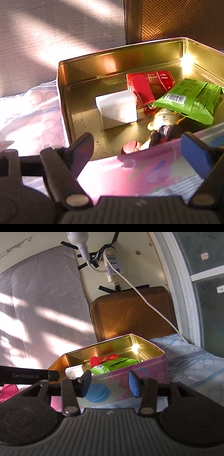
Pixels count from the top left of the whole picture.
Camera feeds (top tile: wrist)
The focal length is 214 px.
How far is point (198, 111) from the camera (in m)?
0.295
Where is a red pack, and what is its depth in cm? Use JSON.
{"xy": [155, 80], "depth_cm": 41.2}
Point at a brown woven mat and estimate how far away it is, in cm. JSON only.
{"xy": [183, 4], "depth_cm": 47.1}
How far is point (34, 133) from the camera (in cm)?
31.2
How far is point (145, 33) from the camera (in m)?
0.478
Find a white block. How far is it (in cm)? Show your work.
Location: (119, 109)
Endpoints: (100, 113), (136, 104)
Size in the image = sqrt((136 - 100)**2 + (113 - 104)**2) = 37 px
Physical size ~ 5.5 cm
Depth = focal length * physical size / size in the image = 214 * 5.5 / 37 = 31.8 cm
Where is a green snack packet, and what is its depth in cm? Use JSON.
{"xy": [188, 100], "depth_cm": 31.3}
